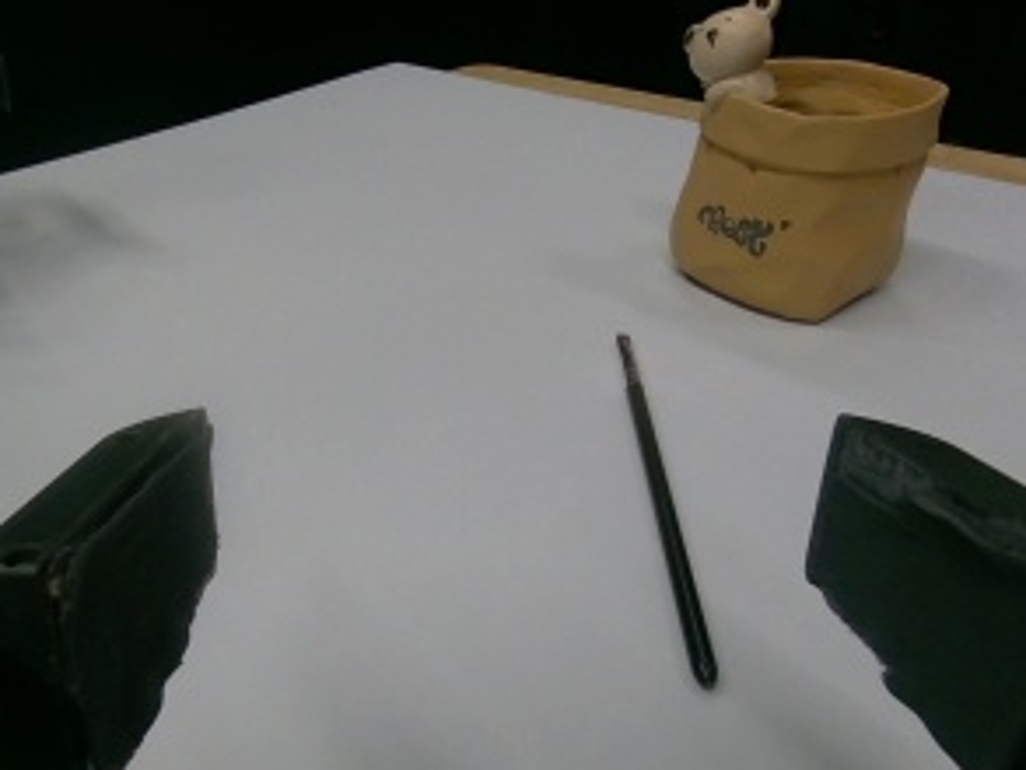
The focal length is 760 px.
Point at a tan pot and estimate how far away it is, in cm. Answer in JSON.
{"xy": [807, 166], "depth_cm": 25.3}
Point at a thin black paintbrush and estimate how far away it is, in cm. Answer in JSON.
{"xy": [688, 600], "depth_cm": 18.8}
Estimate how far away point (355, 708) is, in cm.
17.8
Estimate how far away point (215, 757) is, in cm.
17.1
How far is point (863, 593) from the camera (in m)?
0.083
